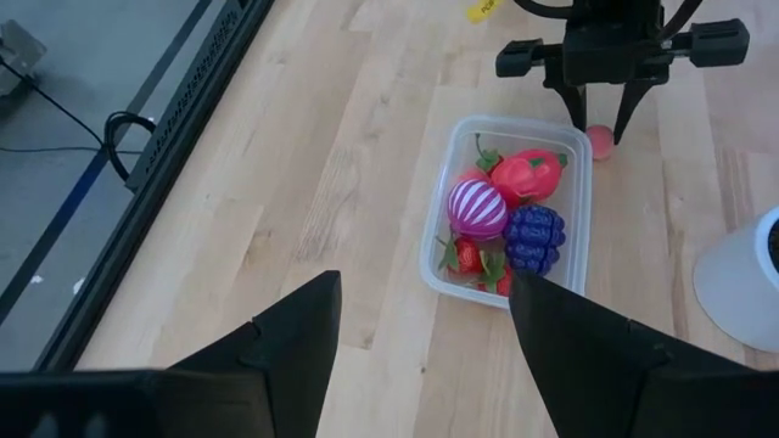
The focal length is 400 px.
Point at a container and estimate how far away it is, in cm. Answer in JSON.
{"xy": [513, 135], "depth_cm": 36.4}
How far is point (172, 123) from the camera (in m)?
0.508
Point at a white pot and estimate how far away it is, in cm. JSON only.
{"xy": [734, 275], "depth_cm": 28.1}
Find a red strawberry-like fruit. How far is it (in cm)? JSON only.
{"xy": [460, 260], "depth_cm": 32.8}
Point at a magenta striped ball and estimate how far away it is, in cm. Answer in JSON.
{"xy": [477, 212], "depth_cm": 32.1}
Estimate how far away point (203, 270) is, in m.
0.376
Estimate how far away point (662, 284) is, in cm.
32.8
